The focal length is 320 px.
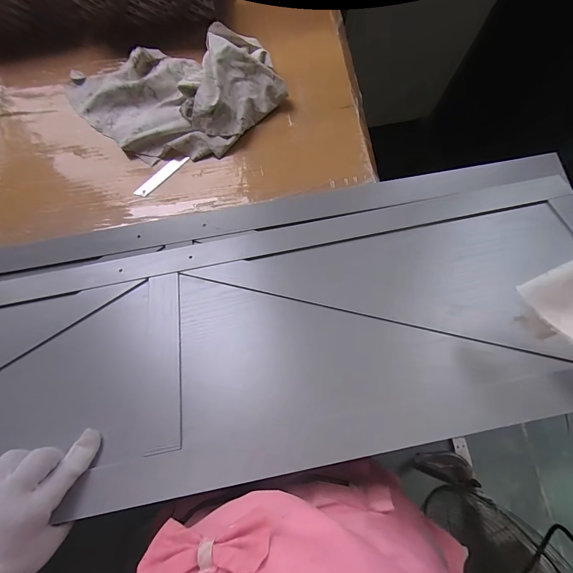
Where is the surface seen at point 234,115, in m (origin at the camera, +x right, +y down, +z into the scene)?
(-0.083, -0.272, 0.517)

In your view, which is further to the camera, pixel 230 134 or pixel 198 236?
pixel 230 134

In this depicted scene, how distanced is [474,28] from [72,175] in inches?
46.60

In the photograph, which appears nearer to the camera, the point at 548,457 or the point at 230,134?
the point at 230,134

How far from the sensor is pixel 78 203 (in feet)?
2.132

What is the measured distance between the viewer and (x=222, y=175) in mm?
524

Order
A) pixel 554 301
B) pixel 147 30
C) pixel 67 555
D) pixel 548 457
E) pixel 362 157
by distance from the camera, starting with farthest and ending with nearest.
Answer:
1. pixel 548 457
2. pixel 147 30
3. pixel 362 157
4. pixel 67 555
5. pixel 554 301

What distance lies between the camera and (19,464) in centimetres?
29.2

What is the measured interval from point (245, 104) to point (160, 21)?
262 mm

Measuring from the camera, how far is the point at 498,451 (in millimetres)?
1158

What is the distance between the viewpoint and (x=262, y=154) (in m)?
0.535

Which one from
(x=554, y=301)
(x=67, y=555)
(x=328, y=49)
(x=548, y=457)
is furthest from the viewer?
(x=548, y=457)

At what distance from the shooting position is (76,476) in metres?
0.313

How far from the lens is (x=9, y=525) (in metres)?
0.269

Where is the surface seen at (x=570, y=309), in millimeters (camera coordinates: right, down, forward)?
(244, 20, 279)

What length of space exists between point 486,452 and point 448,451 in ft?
0.450

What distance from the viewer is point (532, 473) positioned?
1146 millimetres

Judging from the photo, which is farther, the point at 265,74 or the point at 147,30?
the point at 147,30

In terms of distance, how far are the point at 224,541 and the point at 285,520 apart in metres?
0.045

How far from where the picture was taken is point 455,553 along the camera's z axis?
0.425m

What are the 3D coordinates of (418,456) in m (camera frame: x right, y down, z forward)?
(0.457, 0.589, 1.126)

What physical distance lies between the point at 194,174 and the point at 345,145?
251 millimetres

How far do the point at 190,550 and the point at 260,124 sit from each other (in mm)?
556
